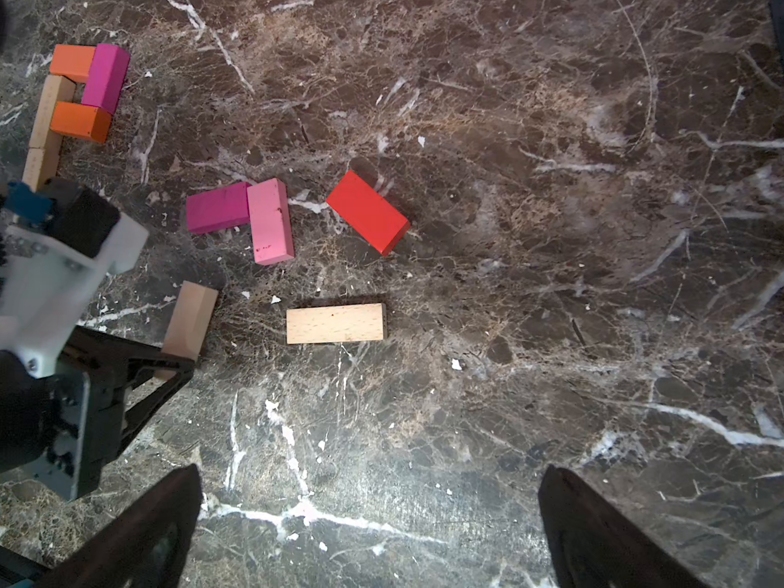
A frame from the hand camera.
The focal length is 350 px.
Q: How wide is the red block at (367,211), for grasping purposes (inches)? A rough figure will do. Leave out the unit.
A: 1
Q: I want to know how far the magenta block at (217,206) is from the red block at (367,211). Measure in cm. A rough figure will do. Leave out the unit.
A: 13
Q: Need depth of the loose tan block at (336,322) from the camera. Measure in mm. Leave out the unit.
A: 255
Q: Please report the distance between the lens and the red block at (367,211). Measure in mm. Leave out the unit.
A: 258
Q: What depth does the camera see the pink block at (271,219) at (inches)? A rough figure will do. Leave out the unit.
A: 11
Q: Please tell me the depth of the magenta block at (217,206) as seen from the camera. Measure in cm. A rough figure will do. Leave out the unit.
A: 29
